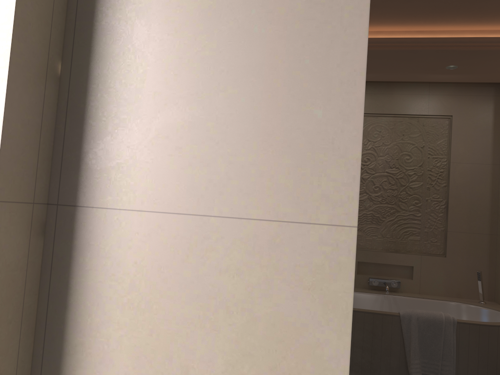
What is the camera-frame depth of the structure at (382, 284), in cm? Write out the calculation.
Edges: (368, 284), (400, 287)
True span across the view ≈ 28.9 cm
Apparent span = √((400 − 368)² + (287 − 284)²) = 32 px
Focal length ≈ 430 px
Depth = focal length × true span / apparent span = 430 × 28.9 / 32 = 388.3 cm
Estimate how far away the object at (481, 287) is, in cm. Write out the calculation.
Edges: (478, 271), (482, 303)
True span across the view ≈ 28.3 cm
Apparent span = √((482 − 478)² + (303 − 271)²) = 32 px
Depth = focal length × true span / apparent span = 430 × 28.3 / 32 = 380.3 cm
